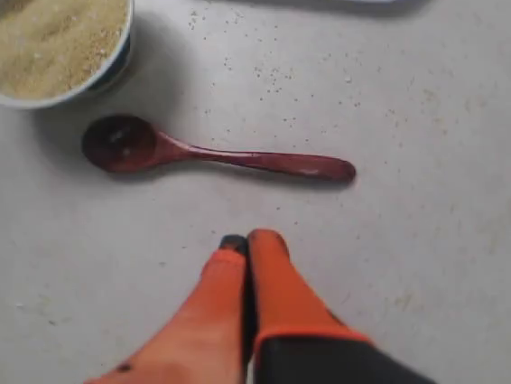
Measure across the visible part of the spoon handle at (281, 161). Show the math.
Real span ≈ 10.7 cm
Opposite edges: (189, 148), (355, 172)
Span in the image = √((355 − 189)² + (172 − 148)²) = 168 px
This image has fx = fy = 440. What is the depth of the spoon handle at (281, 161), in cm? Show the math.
Depth = focal length × real span ÷ span in the image = 440 × 10.7 ÷ 168 = 28.0 cm
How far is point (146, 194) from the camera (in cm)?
29.8
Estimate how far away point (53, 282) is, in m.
0.30
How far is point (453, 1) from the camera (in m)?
0.29
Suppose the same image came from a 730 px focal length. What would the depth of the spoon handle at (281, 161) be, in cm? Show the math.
Depth = focal length × real span ÷ span in the image = 730 × 10.7 ÷ 168 = 46.5 cm
